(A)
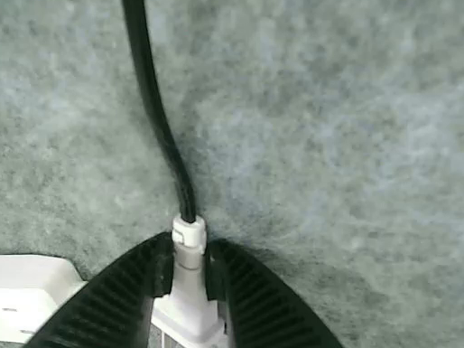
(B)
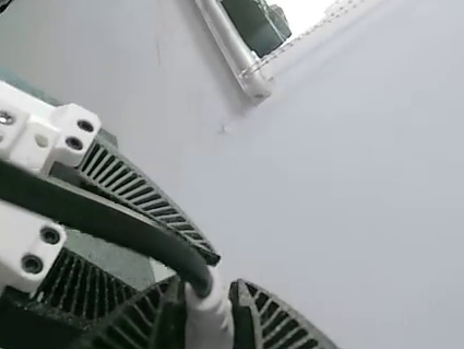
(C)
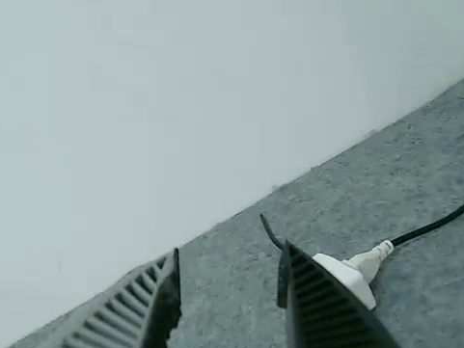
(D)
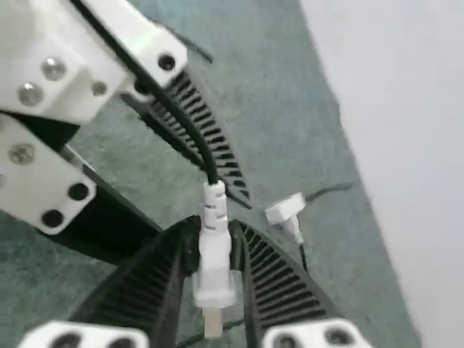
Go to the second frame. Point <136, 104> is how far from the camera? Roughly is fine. 83 cm
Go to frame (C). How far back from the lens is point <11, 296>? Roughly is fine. 46 cm
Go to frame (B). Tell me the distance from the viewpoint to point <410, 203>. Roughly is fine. 54 cm
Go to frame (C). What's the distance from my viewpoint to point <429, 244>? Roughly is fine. 31 cm
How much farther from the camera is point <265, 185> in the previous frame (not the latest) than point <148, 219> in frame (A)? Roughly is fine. 37 cm
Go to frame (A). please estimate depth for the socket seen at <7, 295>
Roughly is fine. 13 cm
